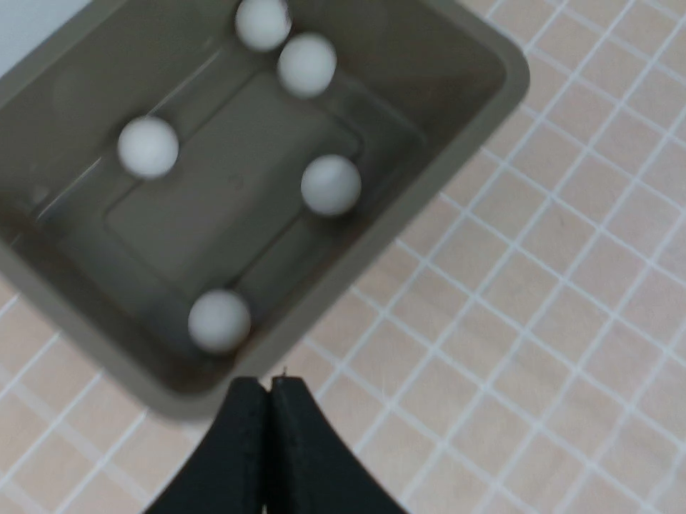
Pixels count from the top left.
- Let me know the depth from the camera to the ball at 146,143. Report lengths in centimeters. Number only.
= 41.7
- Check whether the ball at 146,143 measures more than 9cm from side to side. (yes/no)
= No
